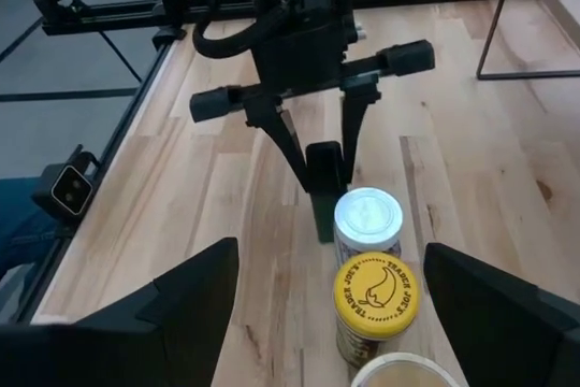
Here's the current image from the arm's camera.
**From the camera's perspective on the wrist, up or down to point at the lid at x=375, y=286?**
down

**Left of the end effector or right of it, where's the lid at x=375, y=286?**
right

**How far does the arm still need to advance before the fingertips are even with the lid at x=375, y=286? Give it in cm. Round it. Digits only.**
7

